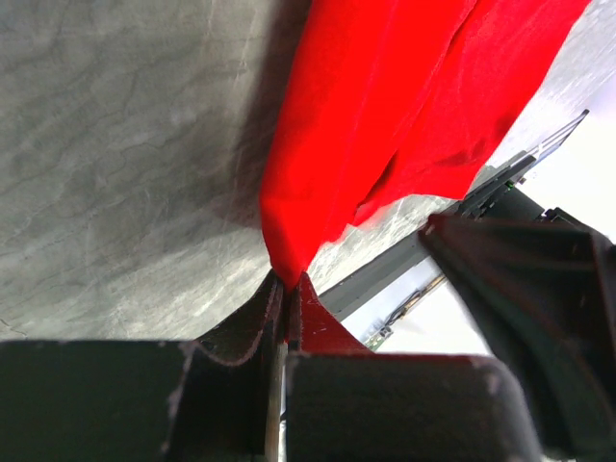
Which one is less deep in the scene, the spot at 38,281 or the spot at 65,21? -> the spot at 65,21
Which one is less deep in the scene, the spot at 505,44 or the spot at 439,58? -> the spot at 439,58
Which one is less deep in the scene, the spot at 66,89 or the spot at 517,166? -> the spot at 66,89
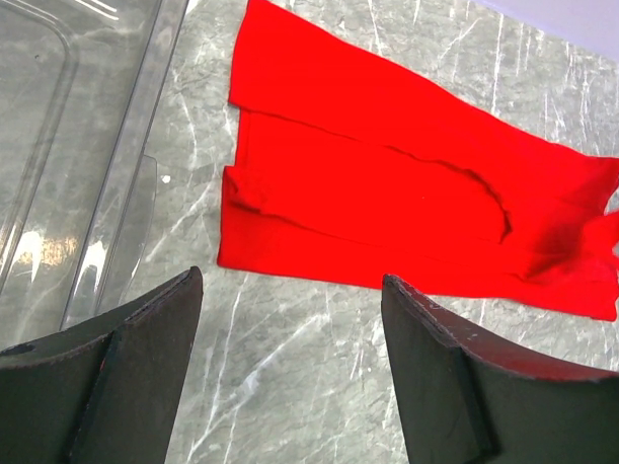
Which one is less deep in the scene, the spot at 256,67 or the spot at 451,393? -> the spot at 451,393
Which one is less deep in the scene, the spot at 118,149 or the spot at 250,130? -> the spot at 118,149
Which one is less deep in the scene, the spot at 479,175 or the spot at 608,42? -> the spot at 479,175
